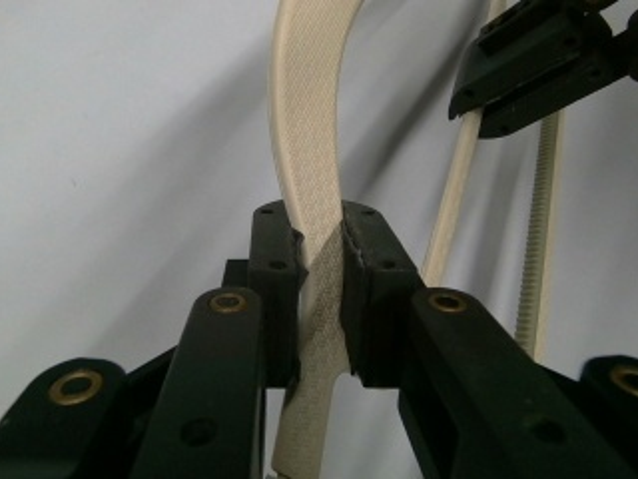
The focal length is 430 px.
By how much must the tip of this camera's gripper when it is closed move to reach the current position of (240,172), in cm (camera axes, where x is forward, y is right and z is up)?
(5.5, -2.7, 2.1)

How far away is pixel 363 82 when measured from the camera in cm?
19.3

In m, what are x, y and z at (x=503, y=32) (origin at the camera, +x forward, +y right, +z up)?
(0.124, 0.051, 0.058)

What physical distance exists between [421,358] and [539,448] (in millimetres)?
24

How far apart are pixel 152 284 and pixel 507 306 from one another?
13.4 centimetres

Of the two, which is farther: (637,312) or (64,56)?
(637,312)

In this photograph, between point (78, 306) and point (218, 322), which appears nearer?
point (218, 322)

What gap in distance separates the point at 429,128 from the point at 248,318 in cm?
15.1

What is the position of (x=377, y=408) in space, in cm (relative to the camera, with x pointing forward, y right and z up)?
(14.8, 2.0, -5.7)

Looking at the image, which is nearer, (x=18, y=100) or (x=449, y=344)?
(x=449, y=344)

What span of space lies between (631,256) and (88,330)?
0.221 metres

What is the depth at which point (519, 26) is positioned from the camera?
0.120 m

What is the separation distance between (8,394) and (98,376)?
90mm

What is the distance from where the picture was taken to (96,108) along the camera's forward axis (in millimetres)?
156

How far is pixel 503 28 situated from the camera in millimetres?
124

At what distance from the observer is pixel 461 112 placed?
13.7 centimetres

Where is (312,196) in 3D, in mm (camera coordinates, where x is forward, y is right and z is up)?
(93, -2, 9)

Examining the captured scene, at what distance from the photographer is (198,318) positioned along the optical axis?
6.9 centimetres

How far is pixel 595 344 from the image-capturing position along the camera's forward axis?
17.9 centimetres

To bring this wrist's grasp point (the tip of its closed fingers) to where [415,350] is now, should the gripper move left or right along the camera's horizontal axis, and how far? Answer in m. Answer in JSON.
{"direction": "right", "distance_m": 0.020}

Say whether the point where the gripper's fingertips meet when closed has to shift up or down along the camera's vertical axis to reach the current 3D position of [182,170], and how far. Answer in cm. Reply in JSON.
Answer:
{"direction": "up", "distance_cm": 2.1}

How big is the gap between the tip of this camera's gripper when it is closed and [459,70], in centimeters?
7.8

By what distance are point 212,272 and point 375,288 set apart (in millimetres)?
83

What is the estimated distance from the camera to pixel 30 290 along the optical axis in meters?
0.130

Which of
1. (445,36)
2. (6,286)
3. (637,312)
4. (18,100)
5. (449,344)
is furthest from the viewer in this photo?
(445,36)

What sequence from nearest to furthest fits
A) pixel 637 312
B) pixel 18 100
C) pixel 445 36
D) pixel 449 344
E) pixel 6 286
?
pixel 449 344, pixel 6 286, pixel 18 100, pixel 637 312, pixel 445 36

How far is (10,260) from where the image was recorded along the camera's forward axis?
0.432ft
